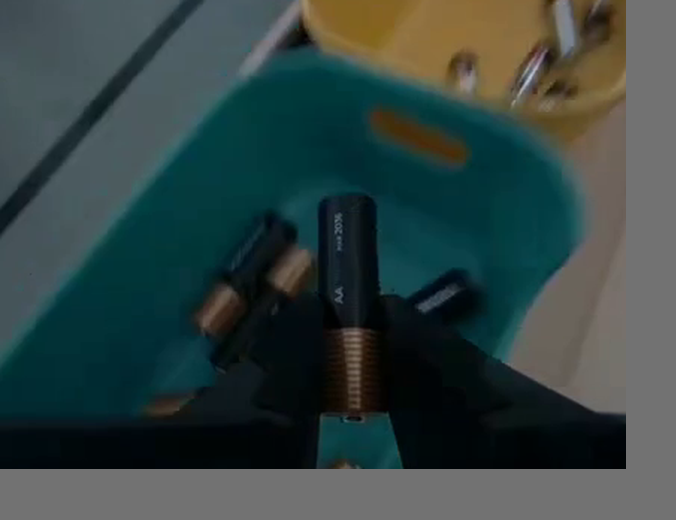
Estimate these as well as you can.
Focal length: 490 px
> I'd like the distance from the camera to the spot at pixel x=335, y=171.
~7.0 inches
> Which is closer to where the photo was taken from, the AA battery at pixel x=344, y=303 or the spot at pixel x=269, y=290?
The AA battery at pixel x=344, y=303
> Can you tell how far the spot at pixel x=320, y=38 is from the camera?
~5.7 inches
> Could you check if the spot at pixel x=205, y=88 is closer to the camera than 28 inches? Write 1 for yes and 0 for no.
0
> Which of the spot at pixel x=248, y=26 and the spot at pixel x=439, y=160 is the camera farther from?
The spot at pixel x=248, y=26
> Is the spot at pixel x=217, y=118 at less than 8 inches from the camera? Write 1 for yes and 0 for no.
1
